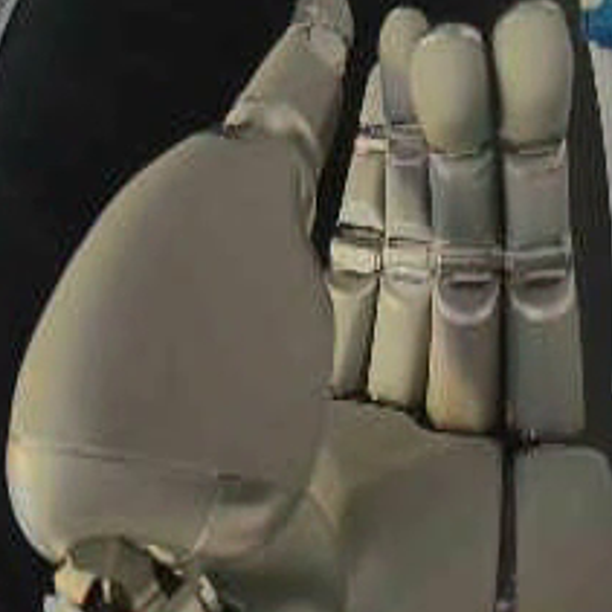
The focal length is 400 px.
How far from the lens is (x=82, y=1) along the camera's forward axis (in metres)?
0.765

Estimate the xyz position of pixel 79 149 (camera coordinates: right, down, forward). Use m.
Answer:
(-0.475, -0.238, 0.705)

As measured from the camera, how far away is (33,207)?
2.408ft

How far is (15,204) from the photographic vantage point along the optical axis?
75.4cm

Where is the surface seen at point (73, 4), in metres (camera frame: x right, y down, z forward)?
(-0.620, -0.594, 0.775)

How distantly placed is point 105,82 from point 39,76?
0.916ft

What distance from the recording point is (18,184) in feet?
2.489

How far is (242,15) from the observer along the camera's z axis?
24.43 inches

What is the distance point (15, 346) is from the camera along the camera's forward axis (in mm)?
717

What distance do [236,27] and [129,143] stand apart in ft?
0.892

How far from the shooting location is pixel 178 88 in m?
0.651

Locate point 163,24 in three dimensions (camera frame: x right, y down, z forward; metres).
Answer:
(-0.295, -0.446, 0.672)

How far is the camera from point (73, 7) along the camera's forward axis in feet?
2.531

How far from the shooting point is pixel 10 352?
0.720 meters
